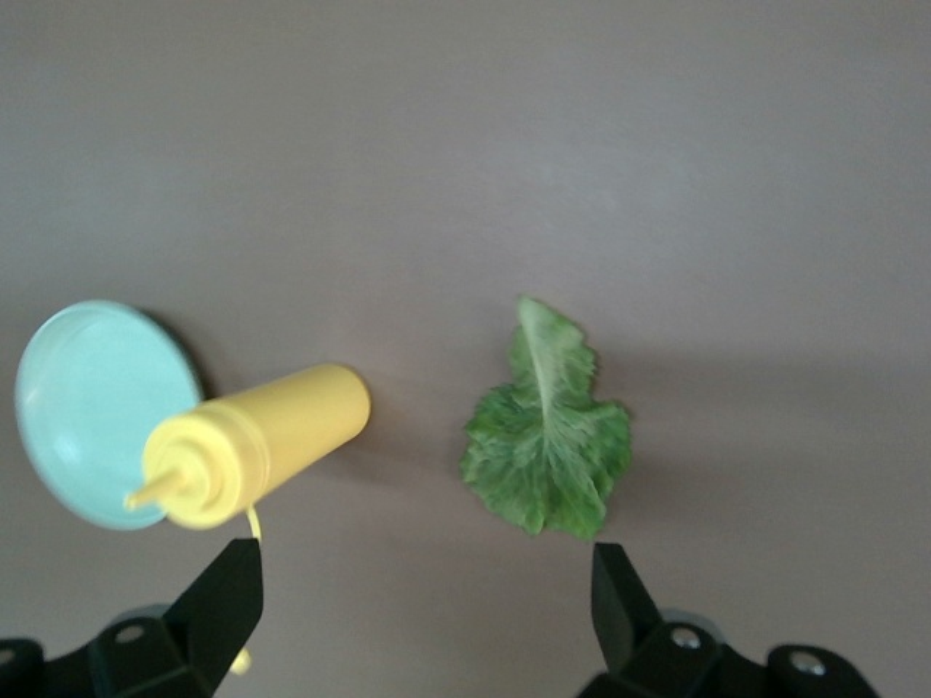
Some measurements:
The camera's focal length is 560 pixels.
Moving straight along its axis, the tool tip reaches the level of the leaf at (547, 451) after 22.4 cm.
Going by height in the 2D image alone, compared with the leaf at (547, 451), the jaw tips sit lower.
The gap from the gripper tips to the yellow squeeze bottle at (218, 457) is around 16.9 cm.
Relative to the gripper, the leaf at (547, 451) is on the right.
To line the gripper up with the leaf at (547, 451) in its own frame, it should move 6.8 cm right and 3.6 cm down.
